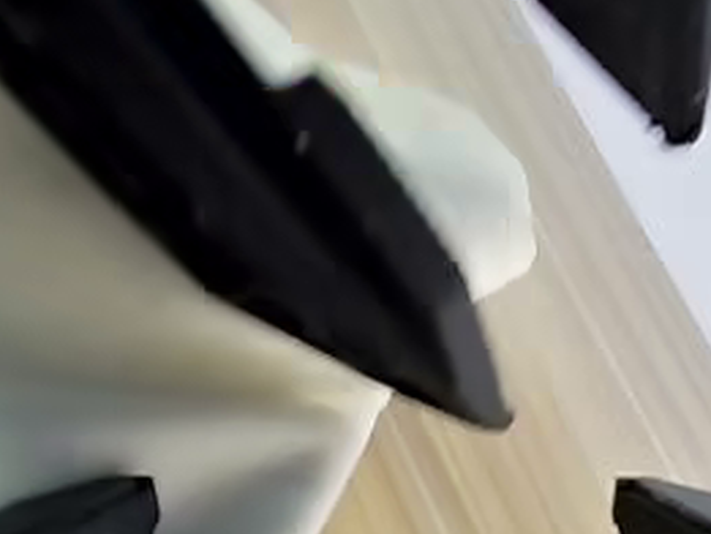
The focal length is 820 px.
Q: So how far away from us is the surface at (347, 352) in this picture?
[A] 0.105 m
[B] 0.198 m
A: A
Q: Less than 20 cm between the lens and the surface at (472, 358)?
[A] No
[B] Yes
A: B
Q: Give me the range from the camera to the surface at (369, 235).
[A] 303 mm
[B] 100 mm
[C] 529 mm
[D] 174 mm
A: B
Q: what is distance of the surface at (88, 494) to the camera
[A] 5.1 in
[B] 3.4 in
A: B
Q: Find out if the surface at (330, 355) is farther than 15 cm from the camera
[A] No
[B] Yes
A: A
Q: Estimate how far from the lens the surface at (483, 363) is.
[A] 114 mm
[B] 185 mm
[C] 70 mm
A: A
